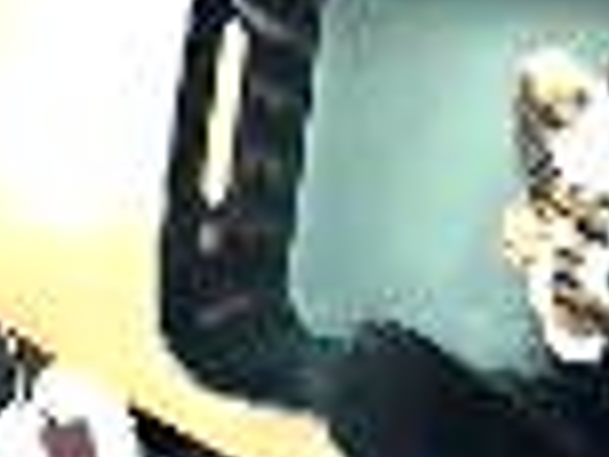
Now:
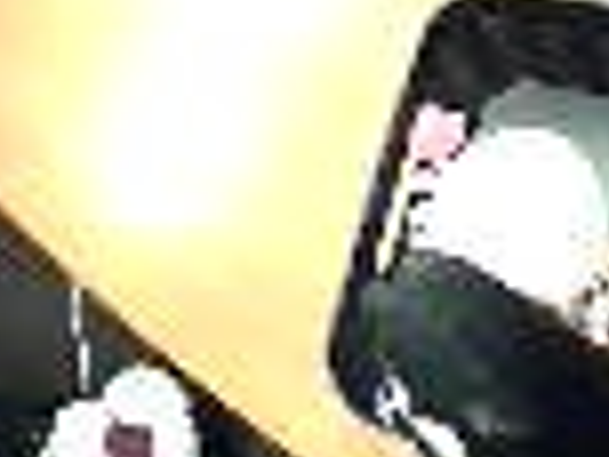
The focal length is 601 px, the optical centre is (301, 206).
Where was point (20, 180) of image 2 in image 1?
out of view
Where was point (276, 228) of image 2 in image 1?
[124, 184]
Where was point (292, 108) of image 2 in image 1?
[122, 46]
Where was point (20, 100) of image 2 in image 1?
out of view
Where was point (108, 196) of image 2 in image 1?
out of view
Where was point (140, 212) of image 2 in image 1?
out of view
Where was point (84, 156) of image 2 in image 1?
out of view
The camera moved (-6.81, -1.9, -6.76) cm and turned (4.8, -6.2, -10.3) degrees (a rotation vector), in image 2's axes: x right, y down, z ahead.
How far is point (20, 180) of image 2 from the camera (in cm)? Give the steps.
Match in image 1: out of view, so can't triangulate
Depth ≈ 78.2 cm
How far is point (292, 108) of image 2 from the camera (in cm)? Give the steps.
Match in image 1: (122, 46)
Lens distortion: too large to triangulate
Depth ≈ 59.6 cm
